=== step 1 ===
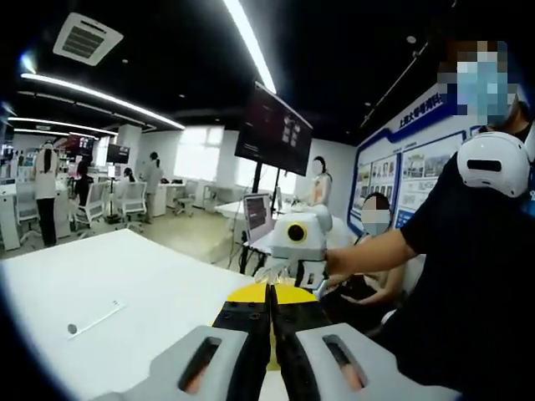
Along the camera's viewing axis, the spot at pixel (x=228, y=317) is 0.2 feet out.
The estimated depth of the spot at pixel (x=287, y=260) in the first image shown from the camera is 0.8 feet.
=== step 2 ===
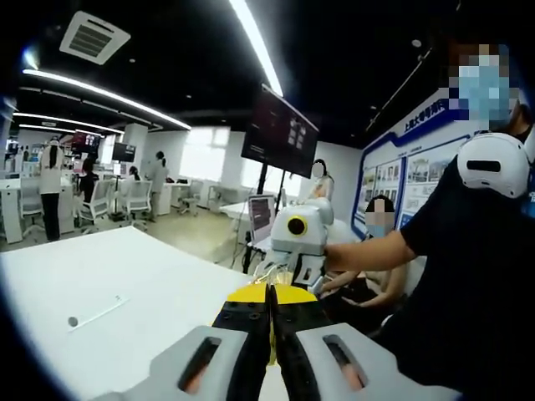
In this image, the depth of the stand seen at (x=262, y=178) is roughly 3.2 feet.
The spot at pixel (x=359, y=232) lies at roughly 11.4 feet from the camera.
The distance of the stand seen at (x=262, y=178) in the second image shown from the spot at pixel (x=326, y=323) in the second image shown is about 3.1 feet.
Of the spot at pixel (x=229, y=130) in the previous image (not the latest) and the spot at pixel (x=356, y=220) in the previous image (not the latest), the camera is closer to the spot at pixel (x=356, y=220) in the previous image (not the latest).
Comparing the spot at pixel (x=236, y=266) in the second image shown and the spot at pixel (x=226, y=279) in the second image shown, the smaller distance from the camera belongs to the spot at pixel (x=226, y=279) in the second image shown.
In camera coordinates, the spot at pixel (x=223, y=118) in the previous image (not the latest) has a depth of 14.3 feet.
